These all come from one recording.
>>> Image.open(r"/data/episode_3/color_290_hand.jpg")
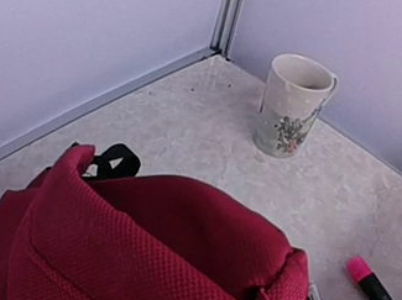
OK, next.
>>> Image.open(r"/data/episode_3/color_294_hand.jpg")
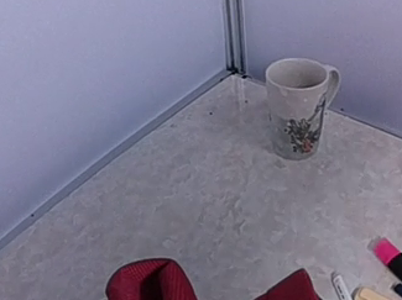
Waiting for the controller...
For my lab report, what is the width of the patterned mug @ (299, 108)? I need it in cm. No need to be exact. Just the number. 9
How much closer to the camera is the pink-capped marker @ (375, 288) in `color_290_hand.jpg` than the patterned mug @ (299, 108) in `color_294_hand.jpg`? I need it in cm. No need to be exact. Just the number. 8
